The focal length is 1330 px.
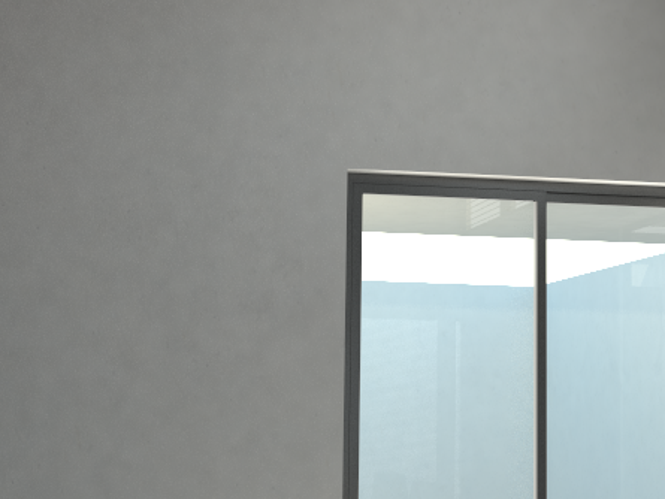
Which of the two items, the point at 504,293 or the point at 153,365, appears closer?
the point at 153,365

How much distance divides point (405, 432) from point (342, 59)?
183 cm

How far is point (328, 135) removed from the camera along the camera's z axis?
21.0 feet

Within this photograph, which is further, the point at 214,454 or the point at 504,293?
the point at 504,293

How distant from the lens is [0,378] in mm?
5957

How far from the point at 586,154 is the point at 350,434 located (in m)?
1.80

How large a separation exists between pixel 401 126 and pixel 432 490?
176cm

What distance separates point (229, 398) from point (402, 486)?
0.95 m

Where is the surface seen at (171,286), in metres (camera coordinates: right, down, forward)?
(-0.76, 0.17, 6.17)

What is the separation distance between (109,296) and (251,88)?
1.21 metres

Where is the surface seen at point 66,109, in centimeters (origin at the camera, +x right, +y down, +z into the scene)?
(-125, -66, 617)

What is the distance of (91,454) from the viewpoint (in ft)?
19.7

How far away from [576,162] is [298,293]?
153 cm

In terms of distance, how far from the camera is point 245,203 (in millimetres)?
6284

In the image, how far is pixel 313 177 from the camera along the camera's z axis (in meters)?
6.36

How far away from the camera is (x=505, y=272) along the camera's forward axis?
661 centimetres

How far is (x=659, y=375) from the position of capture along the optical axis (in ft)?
22.1

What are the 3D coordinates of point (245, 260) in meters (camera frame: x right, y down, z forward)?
(-0.41, 0.05, 6.25)

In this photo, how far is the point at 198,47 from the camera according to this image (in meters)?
6.33

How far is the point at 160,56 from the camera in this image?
20.6 feet

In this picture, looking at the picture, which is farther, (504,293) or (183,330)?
(504,293)
